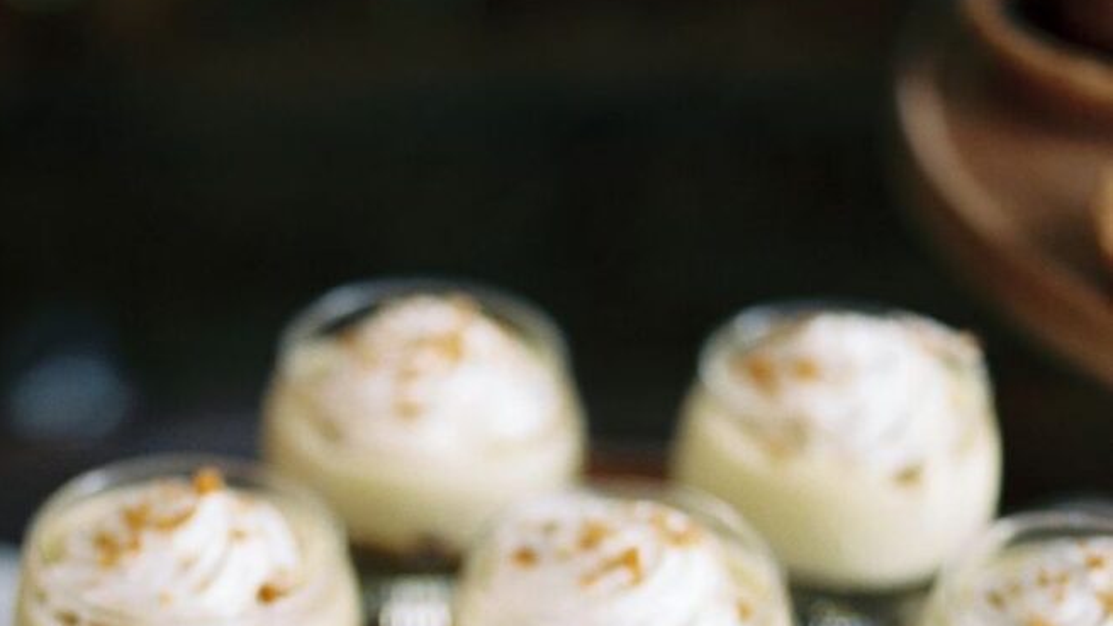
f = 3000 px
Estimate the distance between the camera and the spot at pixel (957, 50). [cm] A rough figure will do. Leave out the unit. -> 87
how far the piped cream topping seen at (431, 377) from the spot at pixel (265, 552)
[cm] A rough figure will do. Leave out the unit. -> 9
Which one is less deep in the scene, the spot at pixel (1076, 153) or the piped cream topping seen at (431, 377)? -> piped cream topping seen at (431, 377)
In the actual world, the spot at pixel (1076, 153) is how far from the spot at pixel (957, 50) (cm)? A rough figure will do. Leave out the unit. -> 9
